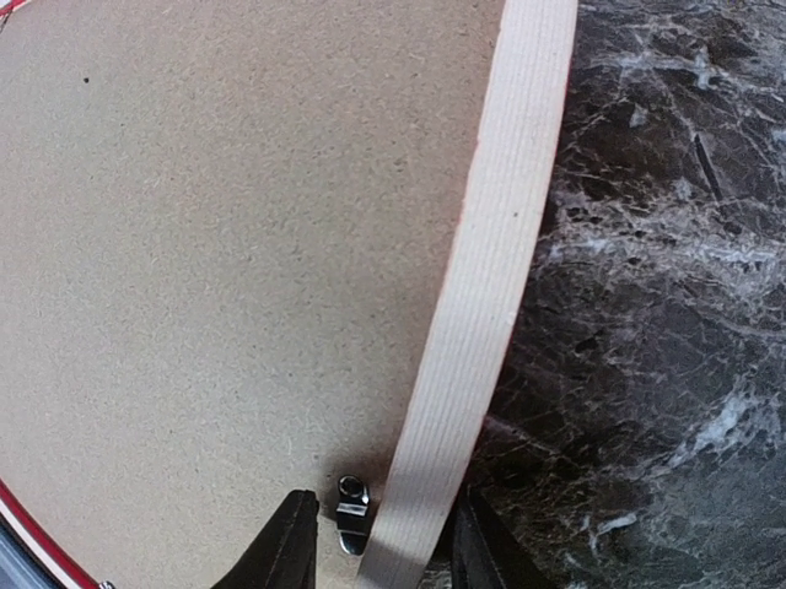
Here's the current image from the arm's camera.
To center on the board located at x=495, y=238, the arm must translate right.
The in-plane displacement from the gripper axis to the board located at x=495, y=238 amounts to 2.2 cm right and 6.2 cm up.
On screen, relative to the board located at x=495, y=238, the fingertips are lower.
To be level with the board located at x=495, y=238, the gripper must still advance 1.6 cm.
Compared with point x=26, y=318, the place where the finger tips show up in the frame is lower.
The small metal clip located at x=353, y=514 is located 1.3 cm from the end effector's fingertips.
